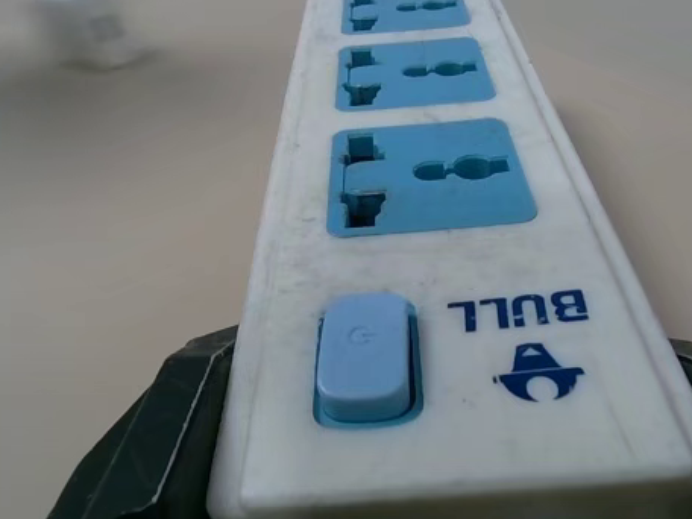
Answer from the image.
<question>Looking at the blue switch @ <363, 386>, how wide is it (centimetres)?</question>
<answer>1.0 centimetres</answer>
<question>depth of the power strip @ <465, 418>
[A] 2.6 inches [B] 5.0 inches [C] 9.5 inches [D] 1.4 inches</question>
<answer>A</answer>
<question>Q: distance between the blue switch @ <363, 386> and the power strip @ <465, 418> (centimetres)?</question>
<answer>1.2 centimetres</answer>
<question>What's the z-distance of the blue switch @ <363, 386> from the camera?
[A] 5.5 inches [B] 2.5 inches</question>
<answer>B</answer>
